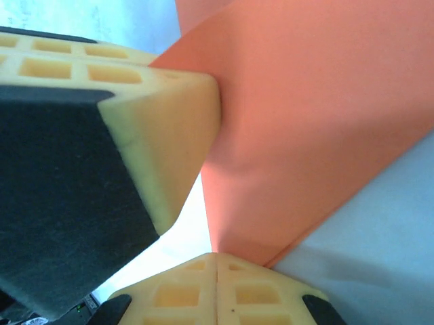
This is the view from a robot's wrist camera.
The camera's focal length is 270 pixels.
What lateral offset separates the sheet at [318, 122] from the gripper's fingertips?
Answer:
I'd say 2.2 cm right.
